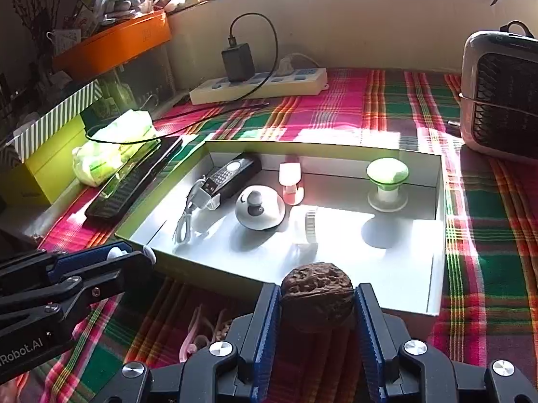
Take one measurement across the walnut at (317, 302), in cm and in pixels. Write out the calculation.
Actual size ~ 2.8 cm
Edge pixels: (312, 263), (322, 331)
Size in the image = sqrt((322 - 312)**2 + (331 - 263)**2) = 69 px
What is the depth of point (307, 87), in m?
0.438
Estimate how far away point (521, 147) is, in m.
0.241
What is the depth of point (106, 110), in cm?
49.1
